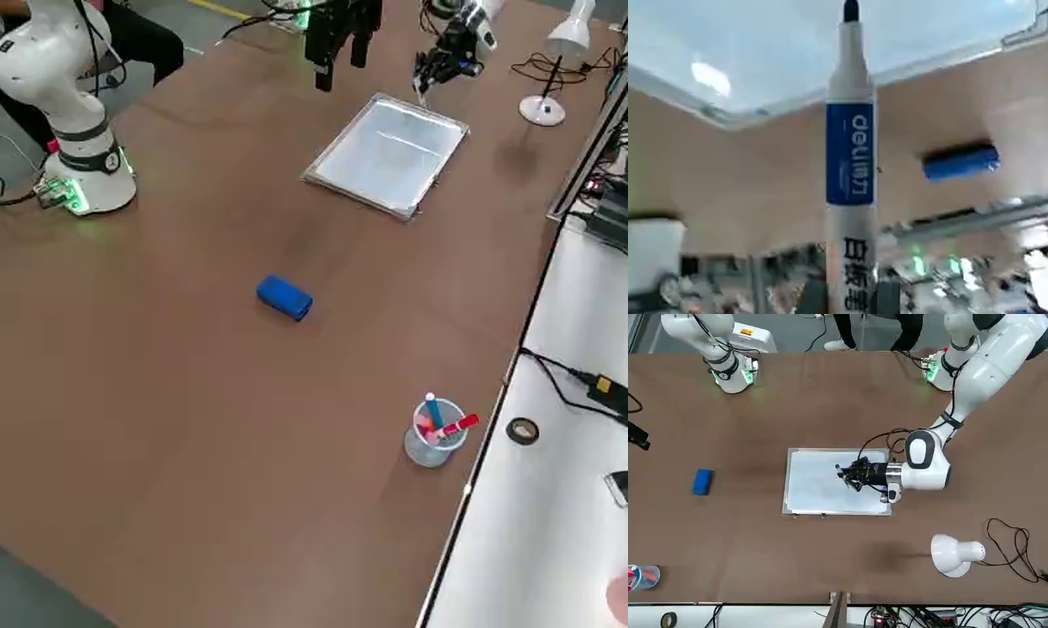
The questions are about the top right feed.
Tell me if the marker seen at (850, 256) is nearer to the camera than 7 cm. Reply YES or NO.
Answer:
NO
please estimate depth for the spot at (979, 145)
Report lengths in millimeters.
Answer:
about 722 mm
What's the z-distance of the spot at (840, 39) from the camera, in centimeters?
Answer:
about 14.6 cm
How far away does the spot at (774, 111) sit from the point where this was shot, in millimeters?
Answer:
about 465 mm
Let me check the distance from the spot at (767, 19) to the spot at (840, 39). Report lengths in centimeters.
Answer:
about 18.7 cm
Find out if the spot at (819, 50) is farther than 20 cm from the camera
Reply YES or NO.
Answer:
YES
